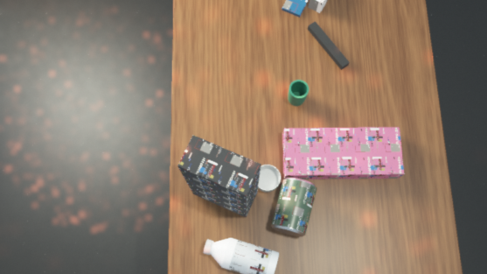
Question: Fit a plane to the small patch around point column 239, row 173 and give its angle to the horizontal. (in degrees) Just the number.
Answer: 0

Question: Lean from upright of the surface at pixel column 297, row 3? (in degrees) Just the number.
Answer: 90

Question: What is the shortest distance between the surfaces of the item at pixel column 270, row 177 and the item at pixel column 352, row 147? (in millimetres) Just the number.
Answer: 11

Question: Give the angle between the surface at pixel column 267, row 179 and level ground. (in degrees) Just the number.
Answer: 0

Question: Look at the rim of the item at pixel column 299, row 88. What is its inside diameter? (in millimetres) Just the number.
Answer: 36

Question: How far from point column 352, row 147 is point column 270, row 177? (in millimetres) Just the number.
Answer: 192

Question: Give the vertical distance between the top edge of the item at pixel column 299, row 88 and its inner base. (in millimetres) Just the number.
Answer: 50

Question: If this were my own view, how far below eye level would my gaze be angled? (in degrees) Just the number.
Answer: 71

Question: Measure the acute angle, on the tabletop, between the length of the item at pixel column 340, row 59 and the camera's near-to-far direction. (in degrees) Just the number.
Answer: 35

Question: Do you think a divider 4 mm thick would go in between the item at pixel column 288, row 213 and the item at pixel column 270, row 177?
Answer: yes

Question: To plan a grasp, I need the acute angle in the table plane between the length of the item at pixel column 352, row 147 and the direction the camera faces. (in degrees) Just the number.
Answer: 90

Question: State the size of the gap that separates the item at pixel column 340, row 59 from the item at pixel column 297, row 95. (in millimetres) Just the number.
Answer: 110

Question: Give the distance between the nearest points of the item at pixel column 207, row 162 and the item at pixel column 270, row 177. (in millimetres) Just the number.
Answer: 6

